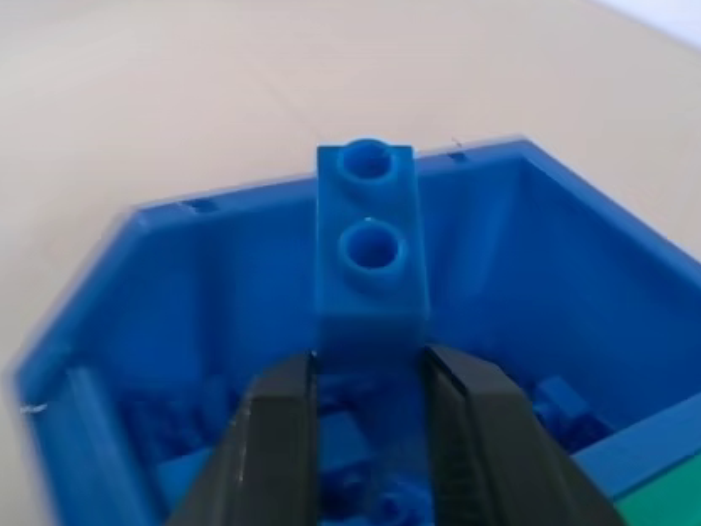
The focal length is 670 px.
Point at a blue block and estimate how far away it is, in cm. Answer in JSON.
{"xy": [371, 299], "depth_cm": 9.8}
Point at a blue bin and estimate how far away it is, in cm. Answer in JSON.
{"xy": [214, 265], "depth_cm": 18.7}
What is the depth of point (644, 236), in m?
0.19
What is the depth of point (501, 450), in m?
0.07
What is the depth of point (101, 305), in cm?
17.2
